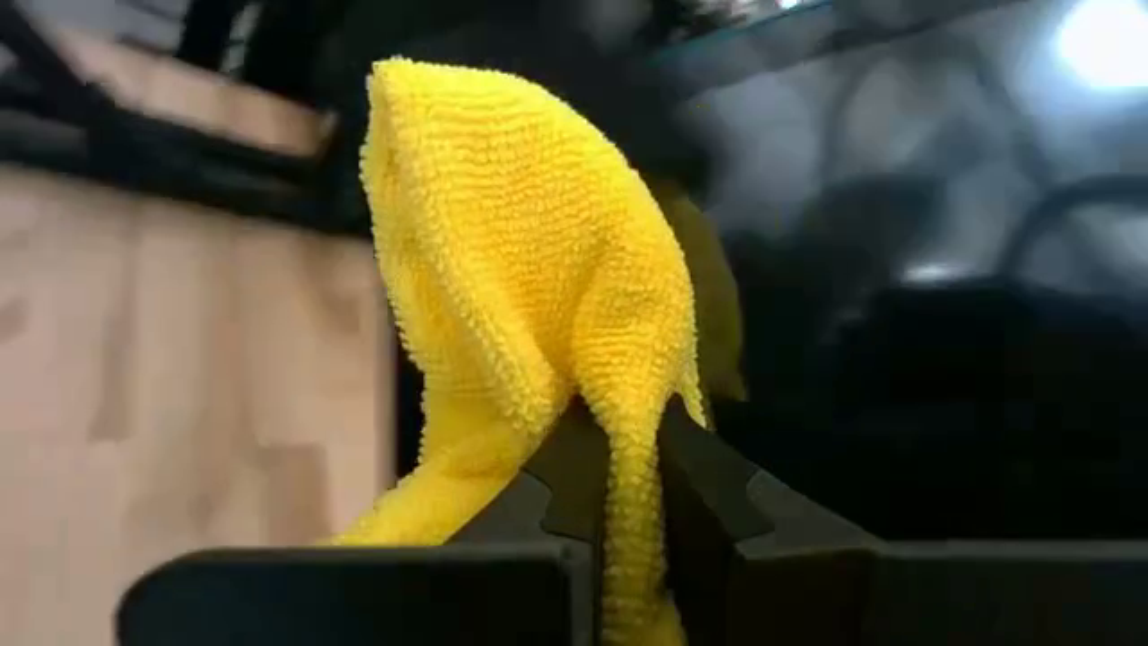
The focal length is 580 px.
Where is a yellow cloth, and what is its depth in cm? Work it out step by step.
Location: (531, 266)
Endpoints: (405, 344), (695, 365)
Span in pixels = sqrt((695 - 405)^2 + (365 - 344)^2) = 291 px
Actual span ≈ 5.1 cm
Depth = focal length * actual span / span in pixels = 580 * 5.1 / 291 = 10.2 cm
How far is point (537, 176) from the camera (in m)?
0.095
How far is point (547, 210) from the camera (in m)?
0.095
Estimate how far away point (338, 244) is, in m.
0.450
